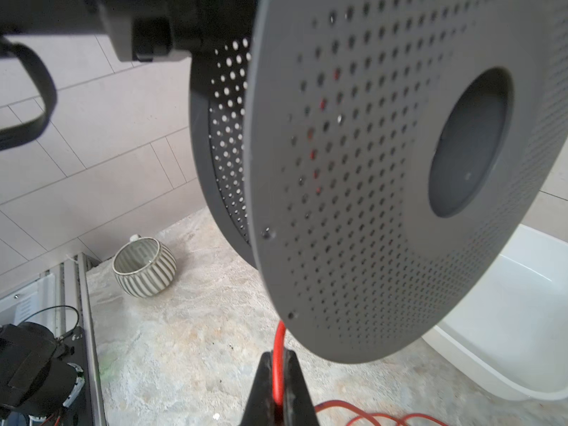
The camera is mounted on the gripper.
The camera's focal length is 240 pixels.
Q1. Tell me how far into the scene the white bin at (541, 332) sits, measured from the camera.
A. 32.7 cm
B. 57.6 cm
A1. A

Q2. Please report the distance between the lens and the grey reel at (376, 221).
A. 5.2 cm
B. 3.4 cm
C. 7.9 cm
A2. C

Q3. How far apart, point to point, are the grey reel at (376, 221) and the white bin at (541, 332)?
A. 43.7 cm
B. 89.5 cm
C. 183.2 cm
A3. A

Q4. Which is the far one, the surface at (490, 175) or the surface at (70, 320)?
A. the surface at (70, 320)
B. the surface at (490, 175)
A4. A

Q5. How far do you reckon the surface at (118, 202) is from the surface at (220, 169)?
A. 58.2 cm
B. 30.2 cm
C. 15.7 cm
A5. A

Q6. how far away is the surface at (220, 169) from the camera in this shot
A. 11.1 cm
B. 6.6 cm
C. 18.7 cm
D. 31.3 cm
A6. A

